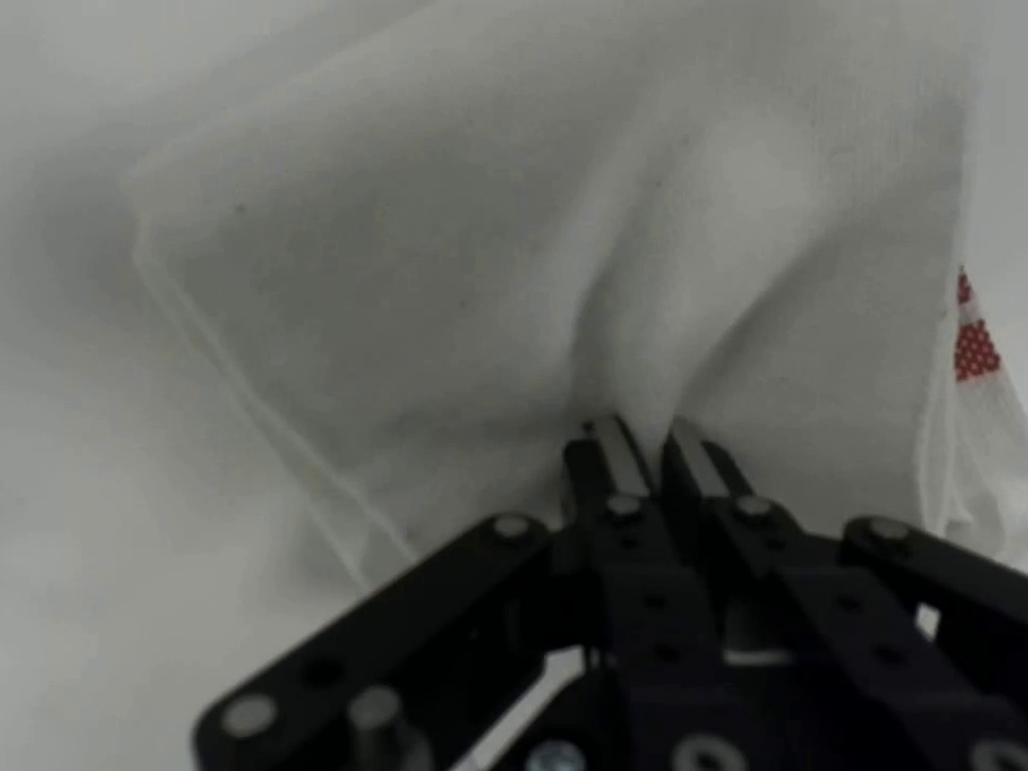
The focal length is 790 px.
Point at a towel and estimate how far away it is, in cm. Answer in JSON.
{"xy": [575, 210], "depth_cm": 15.7}
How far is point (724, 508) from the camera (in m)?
0.130
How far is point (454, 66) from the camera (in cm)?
15.1
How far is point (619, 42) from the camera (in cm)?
14.9
